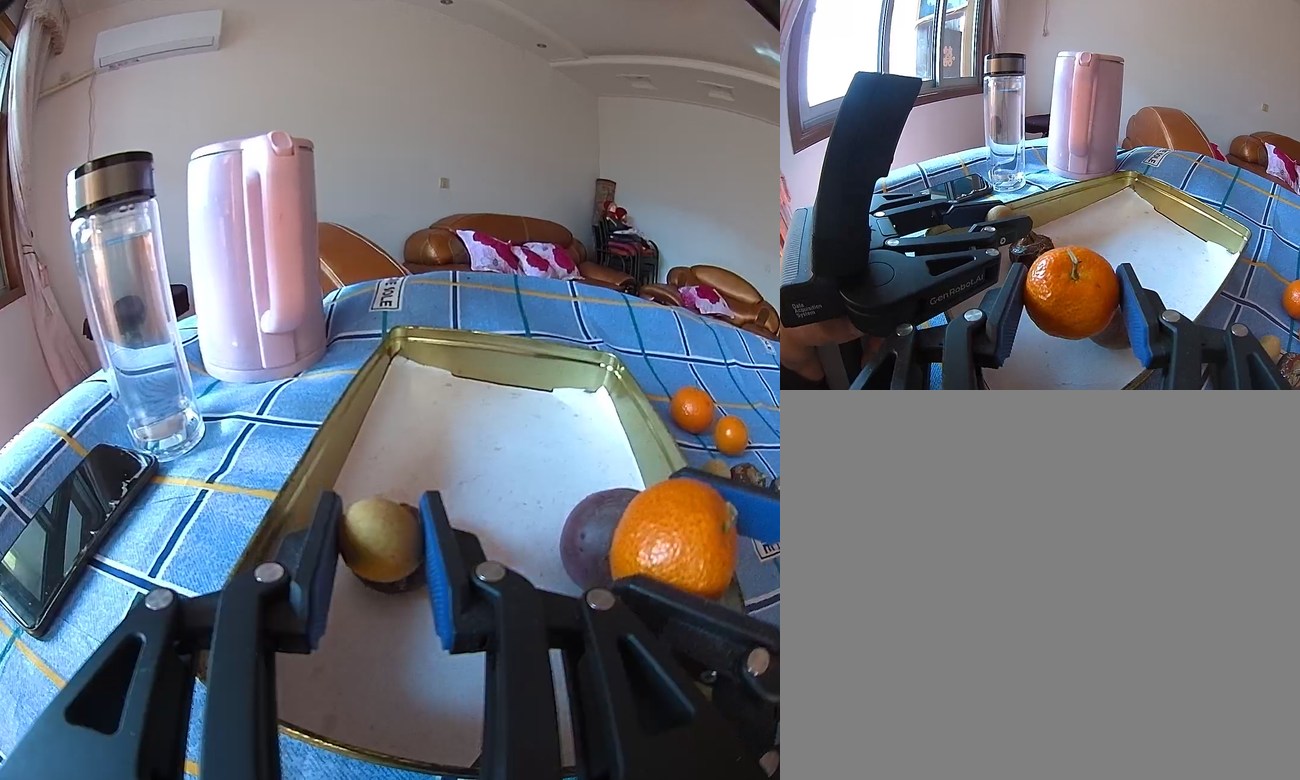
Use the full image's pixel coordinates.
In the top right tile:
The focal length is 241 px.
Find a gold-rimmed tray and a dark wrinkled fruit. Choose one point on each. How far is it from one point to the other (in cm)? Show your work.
Gold-rimmed tray: pixel (1235, 227), depth ≈ 22.9 cm
Dark wrinkled fruit: pixel (1031, 245), depth ≈ 21.2 cm
Gap across the image ≈ 22.6 cm
Depth gap = 22.9 - 21.2 = 1.7 cm
Straight-line distance = sqrt(gap across the image^2 + depth gap^2) = sqrt(22.6^2 + 1.7^2) = 22.7 cm
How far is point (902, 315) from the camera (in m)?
0.069
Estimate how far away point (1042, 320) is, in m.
0.091
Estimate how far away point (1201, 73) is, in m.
1.911
